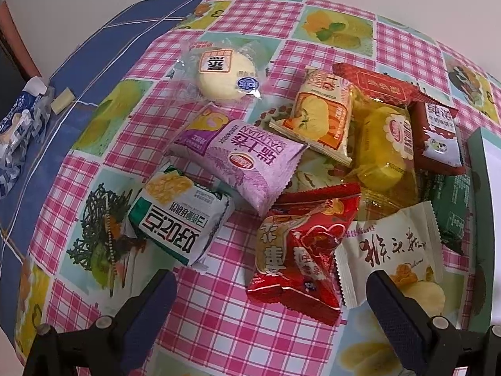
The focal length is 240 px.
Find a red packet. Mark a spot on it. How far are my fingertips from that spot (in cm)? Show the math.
Where the fingertips would meet: pixel (269, 268), depth ≈ 13.1 cm
Red packet: pixel (300, 236), depth ≈ 12.2 cm
Forward = object depth − fingertip depth = 12.2 − 13.1 = -0.9 cm
Right of the fingertips ≈ 1.6 cm
Down from the fingertips ≈ -1.9 cm
Distance = √(forward² + right² + down²) = √((-0.9)² + 1.6² + (-1.9)²) = 2.6 cm
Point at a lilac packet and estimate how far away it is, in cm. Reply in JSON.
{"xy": [256, 161], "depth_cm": 15.9}
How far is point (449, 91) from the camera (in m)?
0.247
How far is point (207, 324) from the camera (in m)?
0.151
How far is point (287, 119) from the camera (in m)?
0.178
